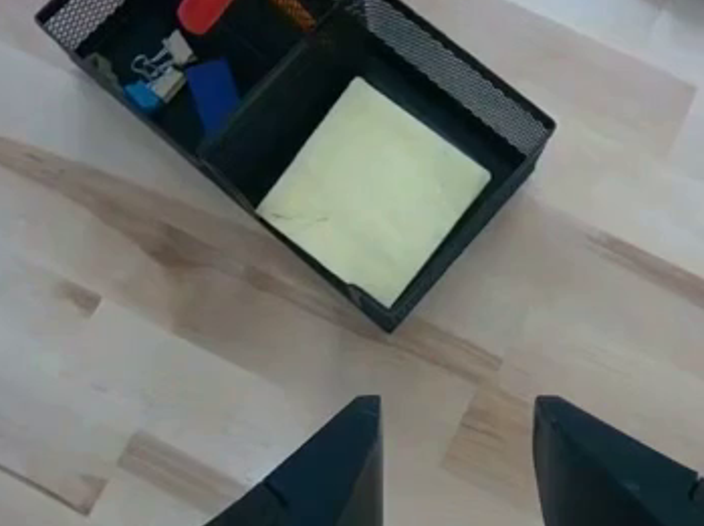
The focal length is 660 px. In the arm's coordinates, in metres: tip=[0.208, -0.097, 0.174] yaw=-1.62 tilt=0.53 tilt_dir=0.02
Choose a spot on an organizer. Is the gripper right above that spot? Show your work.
Organizer: at (317, 29)
Where the gripper would land: (451, 423)
Gap right in the picture ≈ -0.056 m
Gap up in the picture ≈ 0.162 m
Picture right, in the arm's axes = (cos(yaw), sin(yaw)) = (cos(-1.62), sin(-1.62)) = (-0.049, -0.999)
Picture up, in the arm's axes = (-sin(yaw), cos(yaw)) = (0.999, -0.049)
Move = gap right × picture right + gap up × picture up = -0.056 × (-0.049, -0.999) + 0.162 × (0.999, -0.049) = (0.165, 0.048) m
Target = tip + move = (0.208, -0.097) + (0.165, 0.048) = (0.373, -0.049) m
Length of the move = √(0.165² + 0.048²) = 0.172 m
Lined up (within 0.02 m)? 0.172 ≥ 0.02, so no
